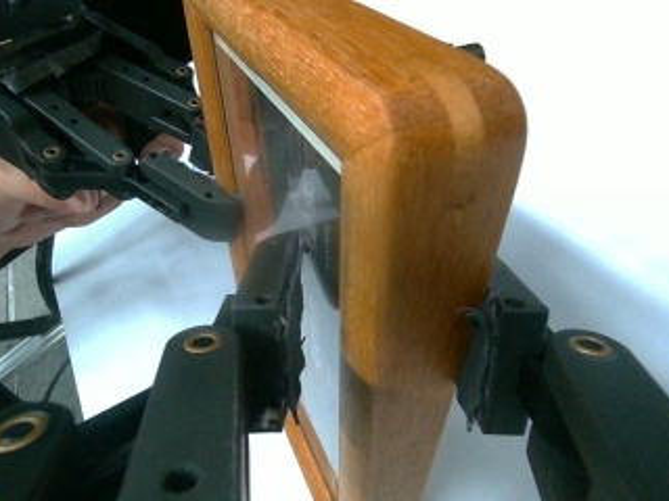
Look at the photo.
[request] What is the distance between the camera and the surface at [86, 170]?
[A] 6.5 inches
[B] 3.3 inches
[C] 25.2 inches
[D] 12.8 inches
[reply] [A]
[request] Report the depth value at the surface at [582, 128].
[A] 54.3 inches
[B] 17.1 inches
[C] 30.5 inches
[D] 9.6 inches
[reply] [D]
[request] depth check: the surface at [32, 140] vs the surface at [180, 255], which is farther
[A] the surface at [180, 255]
[B] the surface at [32, 140]
[reply] [A]
[request] Is it the surface at [534, 351] or the surface at [550, 99] that's farther from the camera?
[A] the surface at [550, 99]
[B] the surface at [534, 351]
[reply] [A]
[request] At what distance from the camera does the surface at [147, 299] appear?
[A] 11.8 inches
[B] 24.2 inches
[reply] [A]
